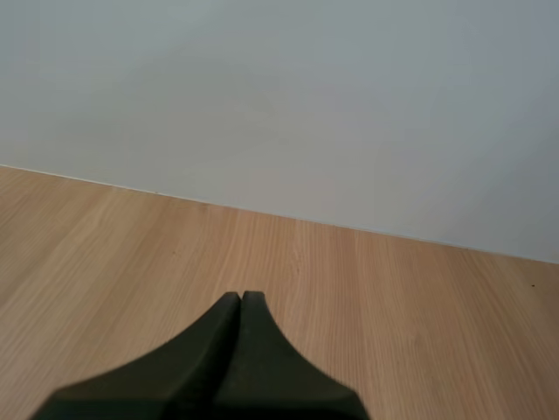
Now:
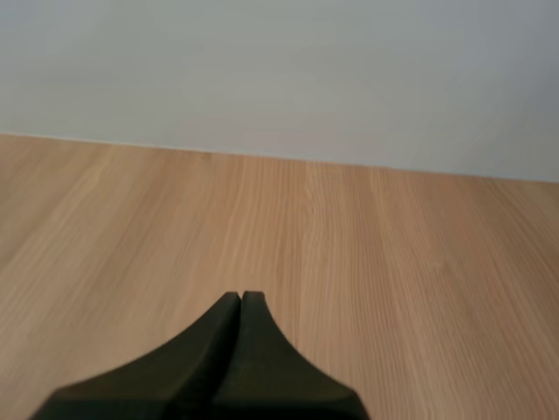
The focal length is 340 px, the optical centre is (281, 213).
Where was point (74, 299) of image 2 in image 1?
[63, 348]
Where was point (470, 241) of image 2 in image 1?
[442, 314]
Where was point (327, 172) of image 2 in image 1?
[315, 233]
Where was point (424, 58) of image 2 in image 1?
[410, 142]
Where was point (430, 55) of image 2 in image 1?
[415, 140]
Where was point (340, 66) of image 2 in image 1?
[333, 141]
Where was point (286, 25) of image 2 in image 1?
[288, 103]
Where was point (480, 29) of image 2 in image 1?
[460, 123]
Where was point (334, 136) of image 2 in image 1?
[324, 200]
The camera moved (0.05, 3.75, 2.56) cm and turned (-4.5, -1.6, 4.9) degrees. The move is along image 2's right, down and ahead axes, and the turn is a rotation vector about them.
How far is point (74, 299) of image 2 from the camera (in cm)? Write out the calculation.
In image 1: (63, 348)
Lens distortion: small
With the camera's turn undone = (63, 348) rotated by (4.5, 1.6, -4.9) degrees = (93, 333)
Shift in y = 333 - 299 = 34 px
Pixels from centre = 333 - 213 = 120 px
Depth = (focal length * move down - pixels from centre * move ahead) / shift = (340 * 3.75 - 120 * 2.56) / 34 = (1275 - 307.2) / 34 = 967.8 / 34 = 28.5 cm
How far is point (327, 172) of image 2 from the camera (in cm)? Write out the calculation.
In image 1: (315, 233)
Lens distortion: small
With the camera's turn undone = (315, 233) rotated by (4.5, 1.6, -4.9) degrees = (325, 203)
Shift in y = 203 - 172 = 31 px
Pixels from centre = 203 - 213 = -10 px
Depth = (focal length * move down - pixels from centre * move ahead) / shift = (340 * 3.75 - (-10) * 2.56) / 31 = (1275 - (-25.6)) / 31 = 1300.6 / 31 = 42.0 cm
